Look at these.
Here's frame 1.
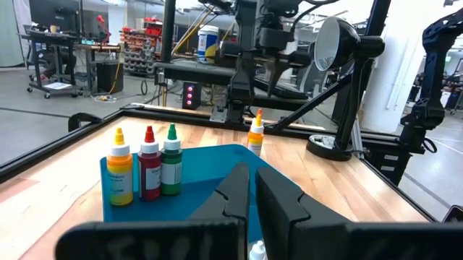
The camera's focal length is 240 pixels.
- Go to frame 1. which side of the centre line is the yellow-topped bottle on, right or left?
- Left
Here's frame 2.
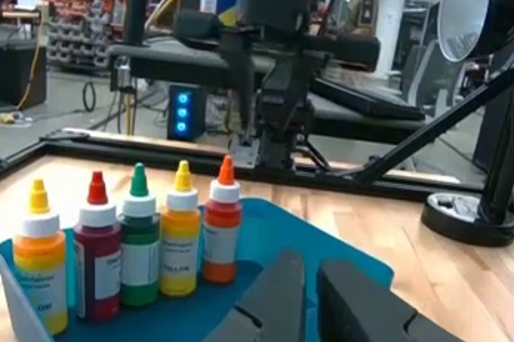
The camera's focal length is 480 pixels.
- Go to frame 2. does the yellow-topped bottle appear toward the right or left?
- Left
